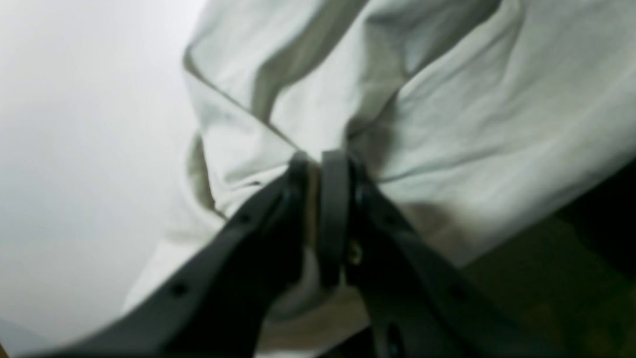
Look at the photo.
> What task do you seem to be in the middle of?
Handling a piece of fabric
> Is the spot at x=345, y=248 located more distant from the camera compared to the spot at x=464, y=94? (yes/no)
No
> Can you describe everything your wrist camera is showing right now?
A pale, whitish cloth with soft folds fills much of the view, and dark gripper fingers reach up to it from the bottom. A plain light surface shows at the left, while the lower right is dark with a greenish patch. The picture is rather blurry, especially around the fingers.
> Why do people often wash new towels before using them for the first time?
Washing removes leftover finishes and loose lint, which helps the towels absorb water better.
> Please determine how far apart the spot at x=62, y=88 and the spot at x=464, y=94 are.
Around 9.5 inches
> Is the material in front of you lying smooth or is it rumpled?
It is rumpled, with several loose folds and creases.
